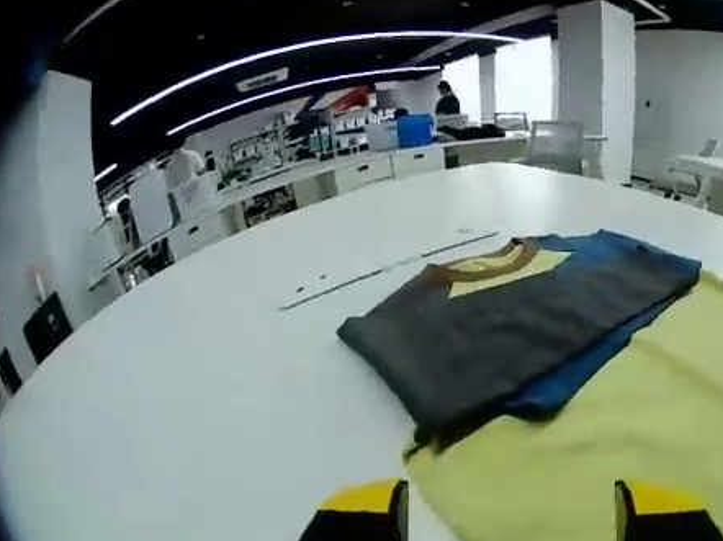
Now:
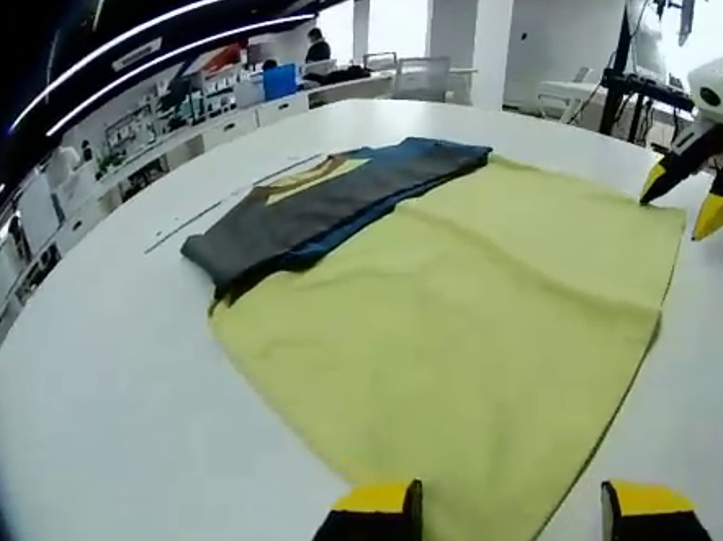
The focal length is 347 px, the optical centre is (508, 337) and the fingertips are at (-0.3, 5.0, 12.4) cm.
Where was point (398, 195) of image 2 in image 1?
[630, 322]
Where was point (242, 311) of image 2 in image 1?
[465, 469]
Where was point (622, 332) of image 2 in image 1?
out of view
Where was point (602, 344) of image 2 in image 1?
out of view
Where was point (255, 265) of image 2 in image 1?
[476, 406]
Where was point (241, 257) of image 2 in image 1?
[442, 379]
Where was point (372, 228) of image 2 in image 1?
[610, 366]
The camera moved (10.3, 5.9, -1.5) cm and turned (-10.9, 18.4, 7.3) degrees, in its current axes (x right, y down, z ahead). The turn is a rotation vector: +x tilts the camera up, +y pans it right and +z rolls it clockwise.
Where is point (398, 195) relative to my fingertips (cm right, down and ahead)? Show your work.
Match in image 1: (630, 322)
Lens distortion: too large to triangulate
Depth ≈ 28.5 cm
Right of the camera ≈ -10.0 cm
Down from the camera ≈ -13.0 cm
Offset = (right, down, depth) - fingertips = (-10.0, -13.0, 28.5) - (-0.3, 5.0, 12.4) = (-9.7, -18.0, 16.1) cm
Between the fingers? no
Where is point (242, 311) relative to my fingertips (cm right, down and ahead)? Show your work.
Match in image 1: (465, 469)
Lens distortion: too large to triangulate
Depth ≈ 17.2 cm
Right of the camera ≈ -16.9 cm
Down from the camera ≈ -1.7 cm
Offset = (right, down, depth) - fingertips = (-16.9, -1.7, 17.2) - (-0.3, 5.0, 12.4) = (-16.6, -6.7, 4.8) cm
Between the fingers? no
